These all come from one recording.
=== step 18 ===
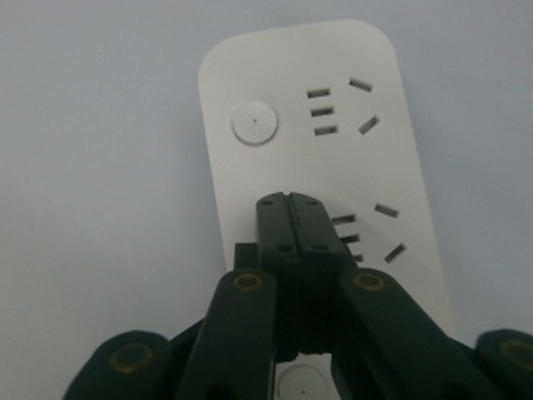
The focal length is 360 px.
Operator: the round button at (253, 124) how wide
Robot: approx. 1.4 cm
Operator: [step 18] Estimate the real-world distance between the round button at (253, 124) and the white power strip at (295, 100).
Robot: approx. 1.6 cm
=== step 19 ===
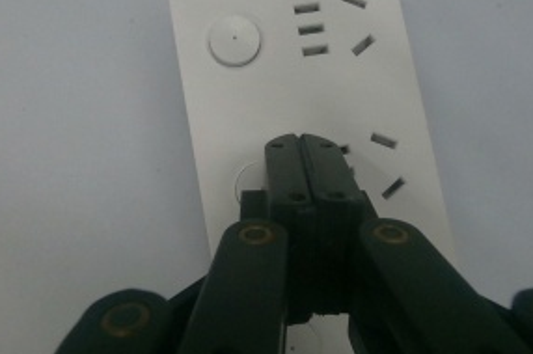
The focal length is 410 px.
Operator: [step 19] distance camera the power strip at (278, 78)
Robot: approx. 11.2 cm
